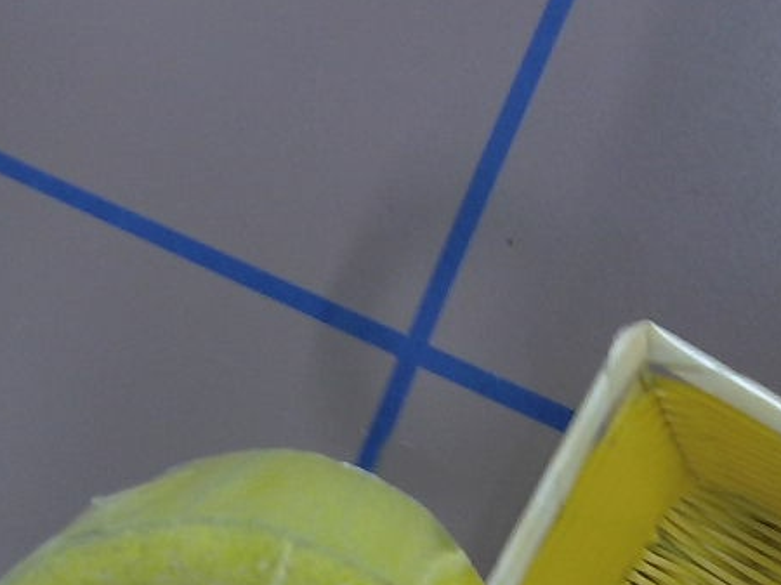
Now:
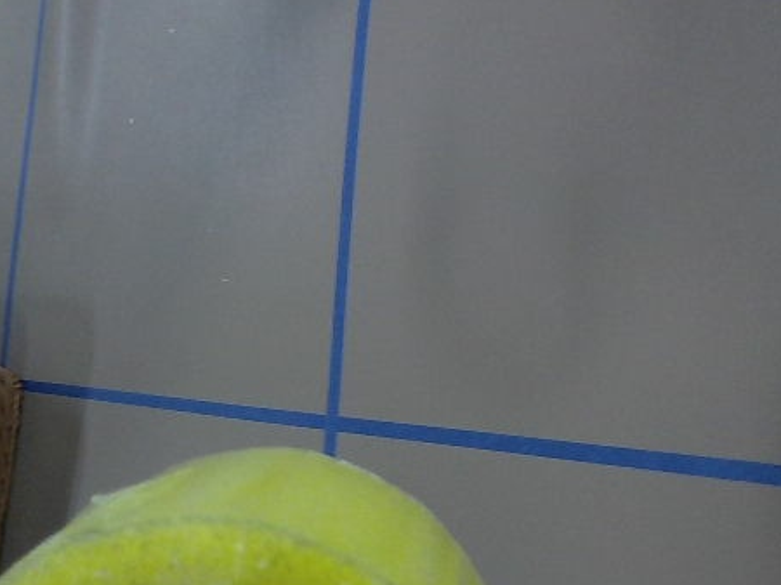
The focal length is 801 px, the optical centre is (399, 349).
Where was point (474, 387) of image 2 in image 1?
out of view
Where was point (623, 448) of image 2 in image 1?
[93, 193]
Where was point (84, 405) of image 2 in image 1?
out of view
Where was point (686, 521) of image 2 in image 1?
[122, 277]
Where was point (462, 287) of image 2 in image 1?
out of view
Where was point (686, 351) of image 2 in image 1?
[176, 112]
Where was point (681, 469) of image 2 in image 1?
[134, 226]
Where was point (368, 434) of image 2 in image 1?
out of view
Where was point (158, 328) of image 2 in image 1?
out of view
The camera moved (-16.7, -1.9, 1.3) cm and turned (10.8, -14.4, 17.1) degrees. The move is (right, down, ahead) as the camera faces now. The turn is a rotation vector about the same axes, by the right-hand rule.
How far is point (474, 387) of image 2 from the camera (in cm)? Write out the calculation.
Match in image 1: out of view, so can't triangulate
Depth by eye ≈ 45.9 cm
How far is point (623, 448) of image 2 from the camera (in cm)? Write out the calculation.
Match in image 1: (93, 193)
Lens distortion: small
Corrected for the turn = (93, 193) rotated by (-10.8, 14.4, -17.1) degrees = (299, 410)
Disparity in x = 299 - 623 = -324 px
Pixels from centre = 299 - 399 = -100 px
Depth = (focal length × move right - pixels from centre × move ahead) / disparity = (801 × (-16.7) - (-100) × 1.3) / (-324) = (-13376.7 - (-130)) / (-324) = -13246.7 / (-324) = 40.9 cm
